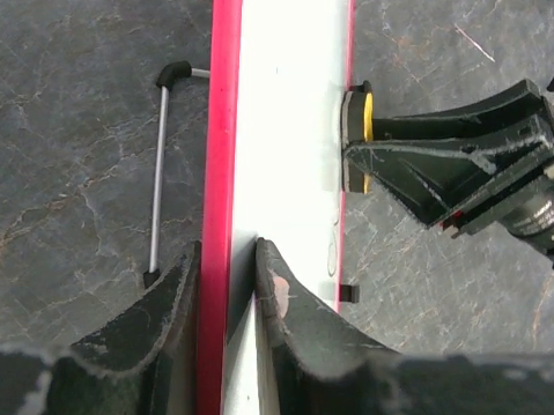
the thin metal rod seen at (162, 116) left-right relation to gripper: left
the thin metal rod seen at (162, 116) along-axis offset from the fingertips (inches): 6.4
